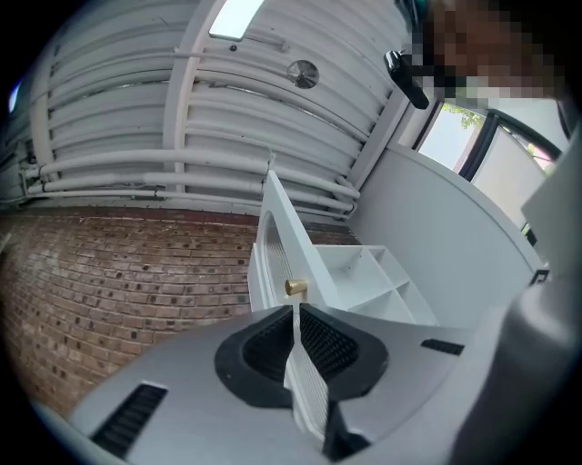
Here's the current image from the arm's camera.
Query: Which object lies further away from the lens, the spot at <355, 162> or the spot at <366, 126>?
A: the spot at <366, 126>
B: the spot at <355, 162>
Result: B
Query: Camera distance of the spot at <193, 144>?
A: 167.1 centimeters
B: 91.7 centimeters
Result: B
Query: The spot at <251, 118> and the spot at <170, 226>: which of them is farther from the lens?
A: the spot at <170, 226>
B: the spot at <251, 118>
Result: B
